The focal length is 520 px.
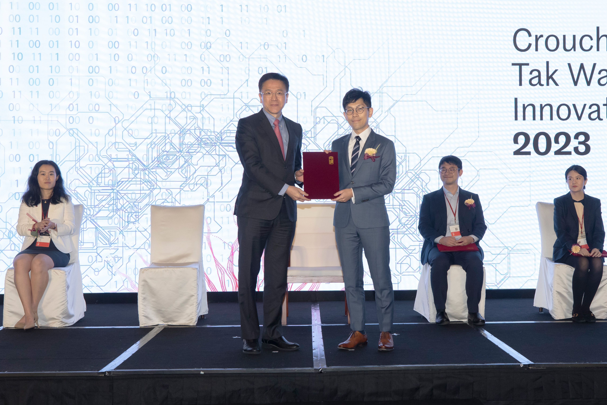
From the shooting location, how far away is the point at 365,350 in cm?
296

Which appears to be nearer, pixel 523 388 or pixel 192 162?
pixel 523 388

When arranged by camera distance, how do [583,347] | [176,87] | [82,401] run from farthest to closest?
1. [176,87]
2. [583,347]
3. [82,401]

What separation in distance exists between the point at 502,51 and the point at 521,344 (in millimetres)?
2898

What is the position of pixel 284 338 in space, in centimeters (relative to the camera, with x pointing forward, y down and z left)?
(316, 82, 11)

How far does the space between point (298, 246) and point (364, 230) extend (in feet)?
4.79

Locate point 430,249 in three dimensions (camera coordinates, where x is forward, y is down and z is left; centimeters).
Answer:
(400, 36, -98)

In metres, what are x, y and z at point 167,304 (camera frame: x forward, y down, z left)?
(3.83, 0.74, 1.00)

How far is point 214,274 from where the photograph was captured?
478 cm

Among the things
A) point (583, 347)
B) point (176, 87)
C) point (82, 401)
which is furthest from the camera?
point (176, 87)

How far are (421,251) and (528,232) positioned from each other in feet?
4.11

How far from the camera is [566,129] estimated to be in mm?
4864

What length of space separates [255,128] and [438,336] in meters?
1.76

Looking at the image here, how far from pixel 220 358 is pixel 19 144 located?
124 inches

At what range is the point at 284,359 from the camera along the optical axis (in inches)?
110

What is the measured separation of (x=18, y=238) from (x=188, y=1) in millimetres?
2644

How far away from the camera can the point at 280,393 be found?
8.40 ft

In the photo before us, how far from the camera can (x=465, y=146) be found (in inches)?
190

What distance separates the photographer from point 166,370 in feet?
8.50

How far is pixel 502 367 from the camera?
262 cm

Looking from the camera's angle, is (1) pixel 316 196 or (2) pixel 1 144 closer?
(1) pixel 316 196

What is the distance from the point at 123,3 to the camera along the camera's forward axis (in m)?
4.68
